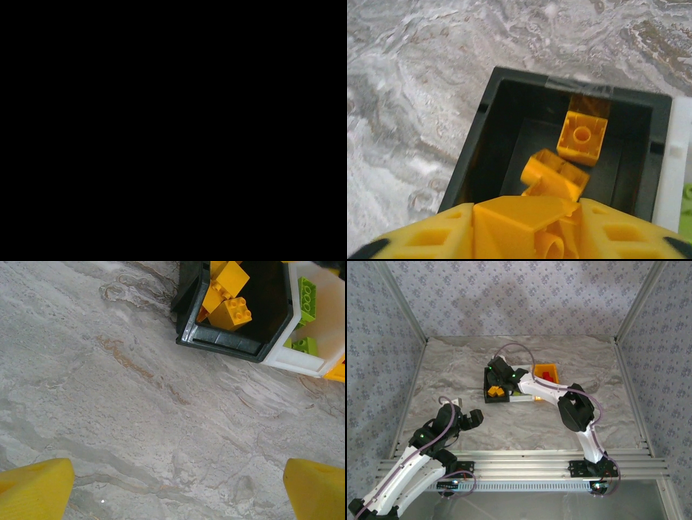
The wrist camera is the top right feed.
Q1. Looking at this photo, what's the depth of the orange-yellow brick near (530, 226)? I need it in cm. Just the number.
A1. 6.7

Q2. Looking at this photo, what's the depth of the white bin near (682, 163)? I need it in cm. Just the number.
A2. 11.9

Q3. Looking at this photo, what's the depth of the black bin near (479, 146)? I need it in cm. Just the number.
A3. 15.6

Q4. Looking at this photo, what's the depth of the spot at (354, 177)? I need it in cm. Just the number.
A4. 26.0

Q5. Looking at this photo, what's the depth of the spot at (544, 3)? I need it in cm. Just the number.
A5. 27.5

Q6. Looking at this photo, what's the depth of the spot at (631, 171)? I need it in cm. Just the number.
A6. 15.2

